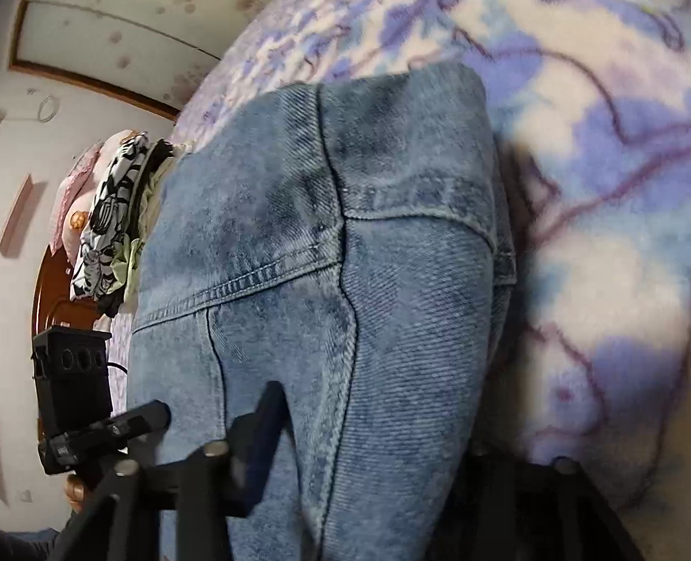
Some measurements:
<question>Estimate the distance between the camera and the spot at pixel (451, 178). Use cm. No need to be exact.</question>
<answer>6</answer>
<question>how far away is the spot at pixel (177, 68) from the camera in this shot
Use cm. No need to be exact.</question>
<answer>160</answer>
<question>Range to the spot at pixel (372, 497), in cm? No need to be exact.</question>
<answer>6</answer>
